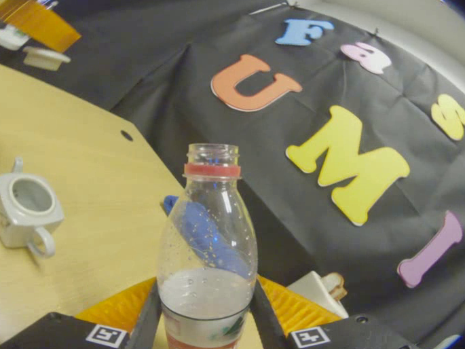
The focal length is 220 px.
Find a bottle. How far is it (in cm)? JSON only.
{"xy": [206, 272], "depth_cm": 10.4}
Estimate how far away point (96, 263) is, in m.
0.214
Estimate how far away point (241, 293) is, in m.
0.108
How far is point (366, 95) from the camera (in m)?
0.586
